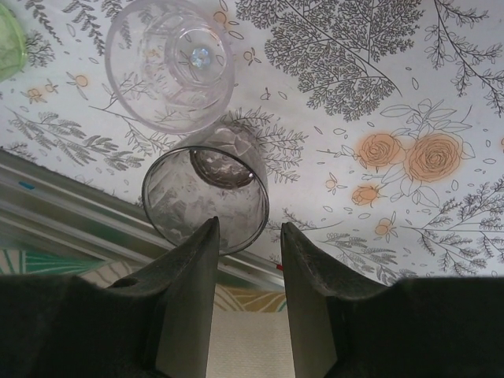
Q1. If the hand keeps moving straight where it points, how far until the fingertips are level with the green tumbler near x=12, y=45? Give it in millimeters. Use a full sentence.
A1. Measured along the approach axis, the fingertips are short of the green tumbler near x=12, y=45 by 132 mm.

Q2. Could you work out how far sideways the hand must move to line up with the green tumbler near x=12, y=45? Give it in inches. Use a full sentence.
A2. The sideways correction needed to align the end effector with the green tumbler near x=12, y=45 is 6.6 in left.

